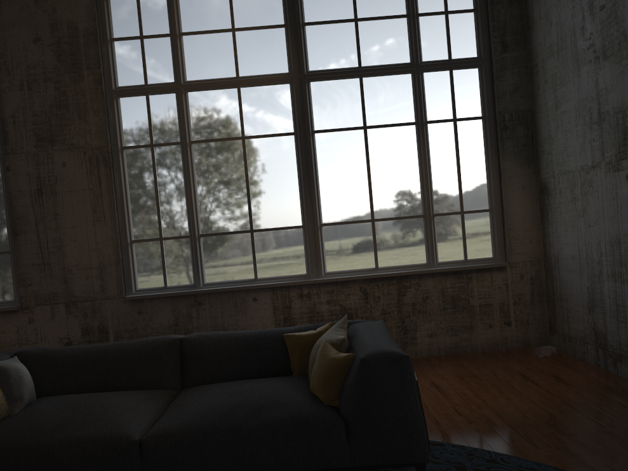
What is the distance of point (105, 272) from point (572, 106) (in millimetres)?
5081

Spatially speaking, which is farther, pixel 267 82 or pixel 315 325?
pixel 267 82

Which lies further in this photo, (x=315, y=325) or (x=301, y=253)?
(x=301, y=253)

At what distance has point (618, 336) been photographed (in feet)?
16.0

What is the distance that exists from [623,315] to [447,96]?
9.68 ft

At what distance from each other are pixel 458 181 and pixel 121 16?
414 centimetres

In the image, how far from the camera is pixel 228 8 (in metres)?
6.28

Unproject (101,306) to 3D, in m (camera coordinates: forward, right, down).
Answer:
(6.17, -2.34, 0.79)

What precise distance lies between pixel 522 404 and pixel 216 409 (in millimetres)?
2571

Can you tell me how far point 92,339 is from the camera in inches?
243

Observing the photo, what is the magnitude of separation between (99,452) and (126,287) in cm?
359

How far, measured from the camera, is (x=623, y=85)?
454 cm

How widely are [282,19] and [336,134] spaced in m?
1.39

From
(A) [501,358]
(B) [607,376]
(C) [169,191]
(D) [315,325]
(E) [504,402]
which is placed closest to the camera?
(D) [315,325]

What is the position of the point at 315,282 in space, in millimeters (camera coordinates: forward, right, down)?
(6142, 21, 518)

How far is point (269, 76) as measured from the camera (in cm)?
627

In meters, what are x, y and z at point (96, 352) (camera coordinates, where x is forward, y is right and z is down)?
(3.78, -1.47, 0.79)

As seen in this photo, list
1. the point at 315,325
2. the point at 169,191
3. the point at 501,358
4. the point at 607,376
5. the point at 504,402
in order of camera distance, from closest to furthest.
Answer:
the point at 315,325
the point at 504,402
the point at 607,376
the point at 501,358
the point at 169,191

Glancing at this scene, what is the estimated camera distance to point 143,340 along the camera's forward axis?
12.7ft

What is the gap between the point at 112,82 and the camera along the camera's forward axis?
20.4ft

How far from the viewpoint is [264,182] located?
6285 millimetres

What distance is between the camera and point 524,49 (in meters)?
6.28

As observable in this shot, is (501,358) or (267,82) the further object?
(267,82)
